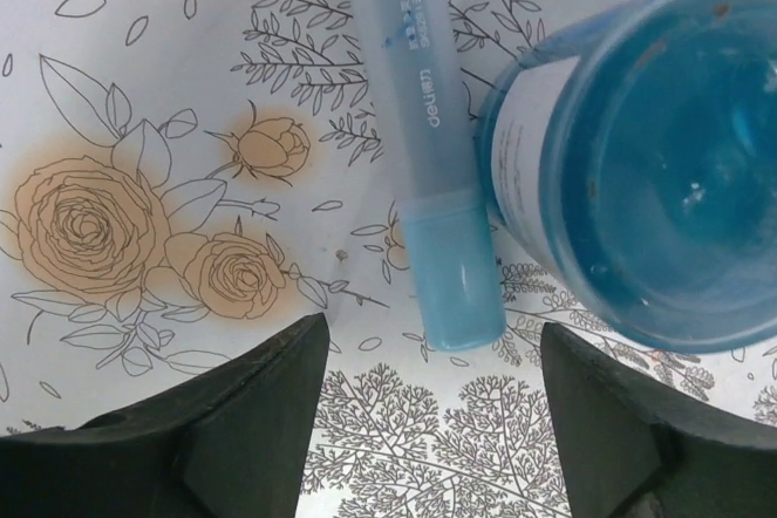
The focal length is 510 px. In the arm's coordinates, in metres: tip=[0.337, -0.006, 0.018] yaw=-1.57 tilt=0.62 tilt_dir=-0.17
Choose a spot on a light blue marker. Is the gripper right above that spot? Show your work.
Light blue marker: at (442, 206)
Where the gripper would land: (430, 333)
Error right in the picture ≈ 0.002 m
Error up in the picture ≈ 0.038 m
Picture right, in the arm's axes = (cos(yaw), sin(yaw)) = (cos(-1.57), sin(-1.57)) = (0.001, -1.000)
Picture up, in the arm's axes = (-sin(yaw), cos(yaw)) = (1.000, 0.001)
Move = error right · picture right + error up · picture up = 0.002 · (0.001, -1.000) + 0.038 · (1.000, 0.001) = (0.038, -0.002) m
New position = tip + move = (0.337, -0.006) + (0.038, -0.002) = (0.375, -0.008) m
Length of the move = √(0.038² + (-0.002)²) = 0.038 m
Lined up (within 0.02 m)? 0.038 ≥ 0.02, so no
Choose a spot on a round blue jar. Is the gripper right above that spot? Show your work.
Round blue jar: at (711, 159)
Where the gripper would land: (430, 333)
Error right in the picture ≈ 0.038 m
Error up in the picture ≈ 0.053 m
Picture right, in the arm's axes = (cos(yaw), sin(yaw)) = (cos(-1.57), sin(-1.57)) = (0.001, -1.000)
Picture up, in the arm's axes = (-sin(yaw), cos(yaw)) = (1.000, 0.001)
Move = error right · picture right + error up · picture up = 0.038 · (0.001, -1.000) + 0.053 · (1.000, 0.001) = (0.053, -0.038) m
New position = tip + move = (0.337, -0.006) + (0.053, -0.038) = (0.390, -0.044) m
Length of the move = √(0.053² + (-0.038)²) = 0.065 m
Lined up (within 0.02 m)? 0.065 ≥ 0.02, so no
